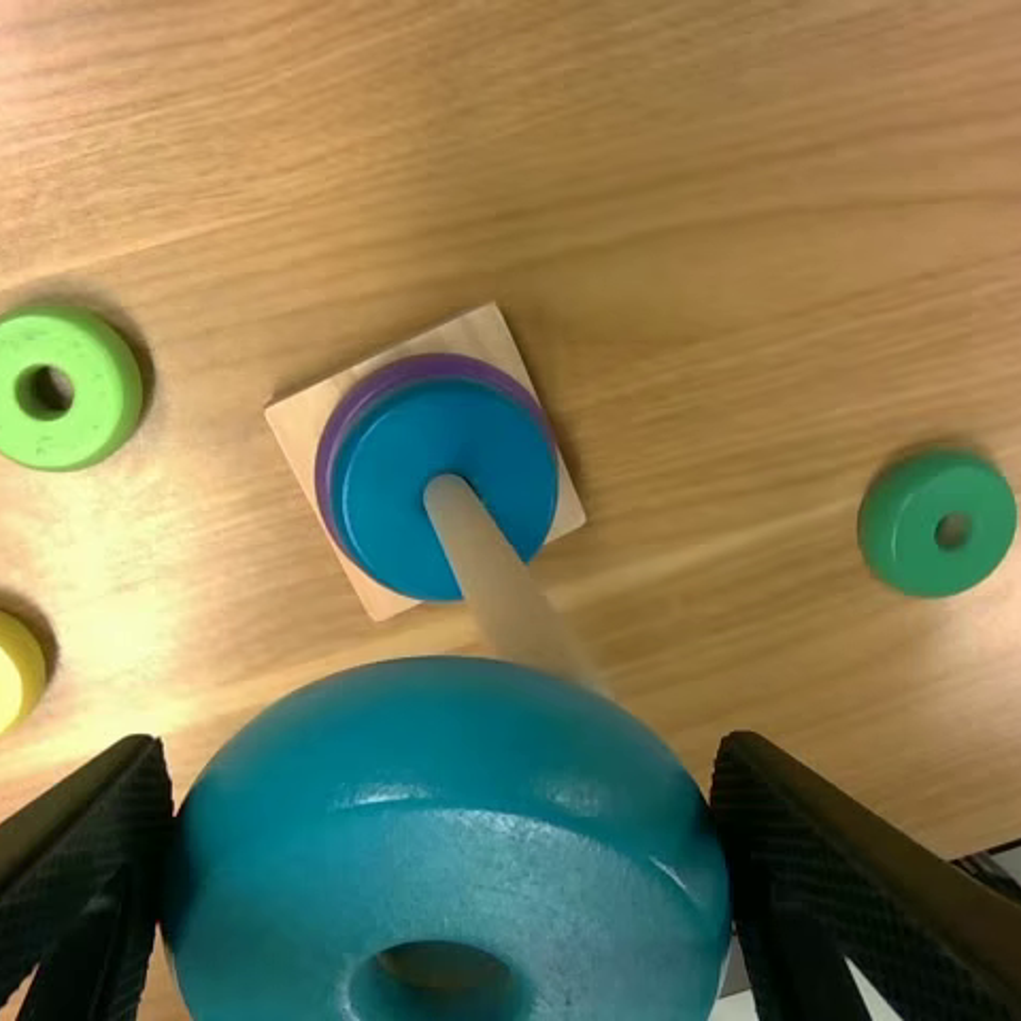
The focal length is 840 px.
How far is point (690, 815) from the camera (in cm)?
8.0
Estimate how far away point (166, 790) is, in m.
0.082
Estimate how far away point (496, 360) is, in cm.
27.2
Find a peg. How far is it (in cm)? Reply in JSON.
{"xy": [488, 568], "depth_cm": 16.4}
